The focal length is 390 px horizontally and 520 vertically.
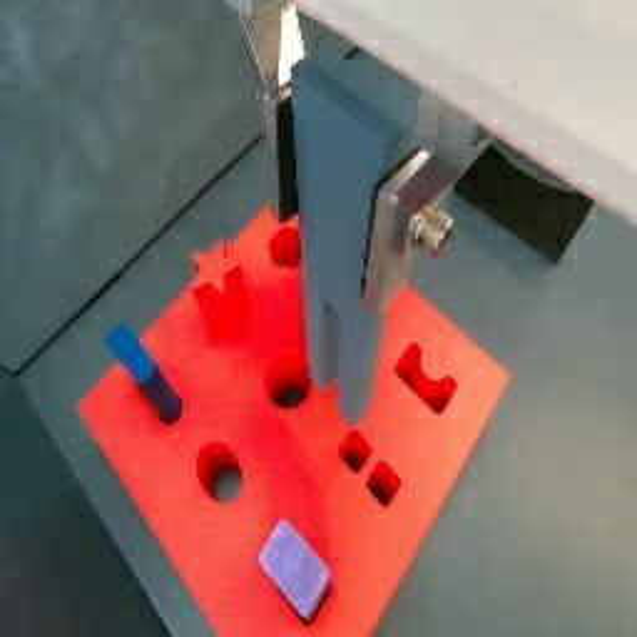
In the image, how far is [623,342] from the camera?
1.152ft

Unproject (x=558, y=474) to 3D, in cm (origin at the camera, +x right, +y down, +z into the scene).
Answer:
(19.7, 9.2, 30.8)

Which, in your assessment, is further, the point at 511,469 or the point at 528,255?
the point at 528,255

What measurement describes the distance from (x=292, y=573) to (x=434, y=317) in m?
0.185

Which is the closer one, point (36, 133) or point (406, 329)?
point (406, 329)

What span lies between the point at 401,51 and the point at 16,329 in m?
0.397

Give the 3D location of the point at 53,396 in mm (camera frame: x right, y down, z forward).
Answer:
(-232, 51, 347)

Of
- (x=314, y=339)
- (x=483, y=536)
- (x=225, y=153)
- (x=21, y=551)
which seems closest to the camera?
(x=314, y=339)

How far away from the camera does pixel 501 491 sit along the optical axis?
0.998 feet

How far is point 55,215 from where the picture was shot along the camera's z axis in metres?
0.363

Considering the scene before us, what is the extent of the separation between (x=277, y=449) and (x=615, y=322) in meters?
0.327

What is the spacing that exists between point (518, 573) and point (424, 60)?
29.9 centimetres

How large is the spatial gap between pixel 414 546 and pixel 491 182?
0.284 meters

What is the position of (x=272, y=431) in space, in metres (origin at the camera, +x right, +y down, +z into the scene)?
(-0.027, 0.059, 0.277)

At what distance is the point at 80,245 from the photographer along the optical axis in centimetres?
37.4

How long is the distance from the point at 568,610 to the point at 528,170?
0.932ft

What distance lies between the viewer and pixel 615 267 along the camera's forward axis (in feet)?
1.257

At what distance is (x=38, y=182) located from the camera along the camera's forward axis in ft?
1.160

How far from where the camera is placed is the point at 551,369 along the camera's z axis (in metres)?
0.343

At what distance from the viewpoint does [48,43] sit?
0.352 metres

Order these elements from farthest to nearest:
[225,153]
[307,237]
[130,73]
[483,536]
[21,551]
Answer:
[225,153]
[130,73]
[483,536]
[21,551]
[307,237]

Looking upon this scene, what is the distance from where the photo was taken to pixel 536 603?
27.4 centimetres

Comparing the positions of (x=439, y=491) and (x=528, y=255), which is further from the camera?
(x=528, y=255)
